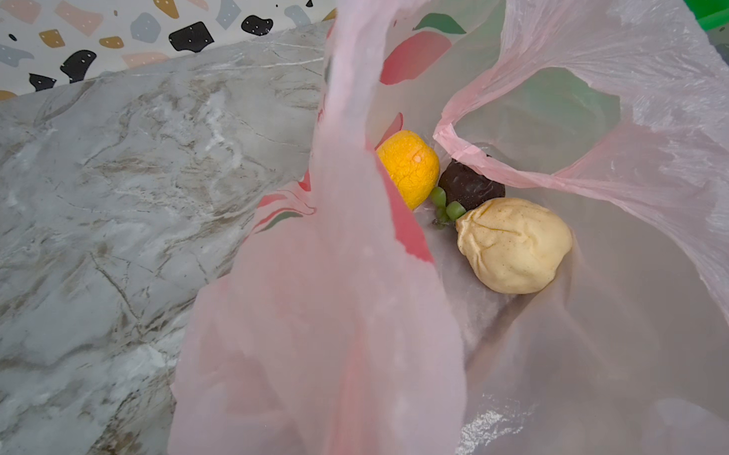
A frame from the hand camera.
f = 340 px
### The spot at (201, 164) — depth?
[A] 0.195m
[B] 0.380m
B

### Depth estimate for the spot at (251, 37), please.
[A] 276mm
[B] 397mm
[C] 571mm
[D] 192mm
C

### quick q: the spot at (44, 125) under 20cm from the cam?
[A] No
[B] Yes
A

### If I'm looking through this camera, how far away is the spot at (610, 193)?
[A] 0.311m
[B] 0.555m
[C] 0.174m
C

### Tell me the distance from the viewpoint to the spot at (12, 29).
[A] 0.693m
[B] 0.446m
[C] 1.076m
B

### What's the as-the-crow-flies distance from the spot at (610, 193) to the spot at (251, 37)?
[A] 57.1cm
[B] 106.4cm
A

